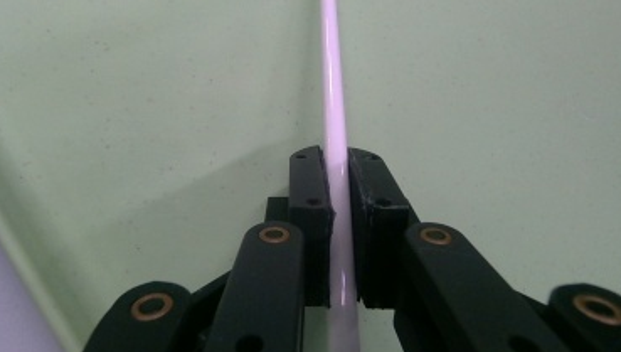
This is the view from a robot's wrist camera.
Seen from the camera, the stick at (332, 98) lies at a depth of 12.3 centimeters.
Comparing how far the spot at (202, 68) and the spot at (290, 204) are from the camera, the nearer is the spot at (290, 204).
In terms of distance to the camera, between the spot at (571, 37) and the spot at (22, 69) the larger belongs to the spot at (571, 37).
In this image, the depth of the spot at (98, 302) is roughly 8.7 centimeters.
The spot at (137, 73) appears at a camera distance of 10.8 centimeters.
A string stretched from the stick at (332, 98) to the spot at (137, 73) would measure 6.2 centimeters.
The segment joining the spot at (148, 138) and the spot at (202, 68) has a length of 2.9 centimeters.
The spot at (148, 138) has a depth from the camera of 10.3 centimeters.
